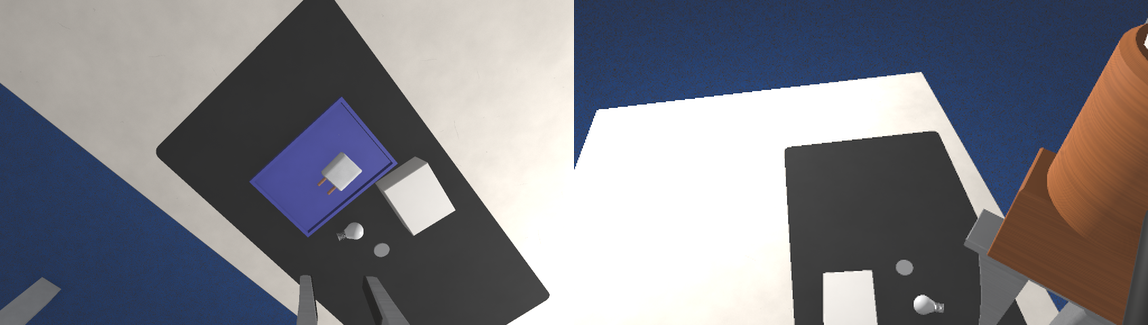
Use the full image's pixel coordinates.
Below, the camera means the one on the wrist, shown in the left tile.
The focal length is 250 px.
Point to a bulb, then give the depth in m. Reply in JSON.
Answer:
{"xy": [351, 231], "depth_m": 0.353}

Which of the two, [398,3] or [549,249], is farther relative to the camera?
[549,249]

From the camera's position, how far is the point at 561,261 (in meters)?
0.405

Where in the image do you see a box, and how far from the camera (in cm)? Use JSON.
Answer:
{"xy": [415, 195], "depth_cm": 32.9}

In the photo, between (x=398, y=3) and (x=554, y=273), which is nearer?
(x=398, y=3)

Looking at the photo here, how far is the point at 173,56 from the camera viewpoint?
30.1 centimetres

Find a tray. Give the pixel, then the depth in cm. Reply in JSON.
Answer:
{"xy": [308, 163], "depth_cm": 34.1}

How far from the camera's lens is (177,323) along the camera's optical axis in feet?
4.337

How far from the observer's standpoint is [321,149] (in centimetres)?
33.6

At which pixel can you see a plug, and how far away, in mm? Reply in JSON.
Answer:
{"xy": [340, 172], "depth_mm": 330}

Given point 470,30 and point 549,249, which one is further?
point 549,249

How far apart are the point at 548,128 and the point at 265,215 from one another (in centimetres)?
40.5

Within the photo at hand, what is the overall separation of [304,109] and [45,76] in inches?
12.42

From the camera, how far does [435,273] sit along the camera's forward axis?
403 millimetres

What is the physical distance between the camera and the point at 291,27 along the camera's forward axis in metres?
0.296

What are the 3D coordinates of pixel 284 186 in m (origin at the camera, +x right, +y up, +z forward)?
(-0.004, -0.033, 0.349)

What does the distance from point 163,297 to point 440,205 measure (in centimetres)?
139.8

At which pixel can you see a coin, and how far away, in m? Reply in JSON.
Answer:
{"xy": [381, 249], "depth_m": 0.385}

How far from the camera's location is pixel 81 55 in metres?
0.298

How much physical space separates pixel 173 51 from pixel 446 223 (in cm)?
44.3

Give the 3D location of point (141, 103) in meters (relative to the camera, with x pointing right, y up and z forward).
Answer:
(-0.182, 0.074, 0.315)

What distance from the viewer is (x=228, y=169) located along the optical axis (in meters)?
0.343
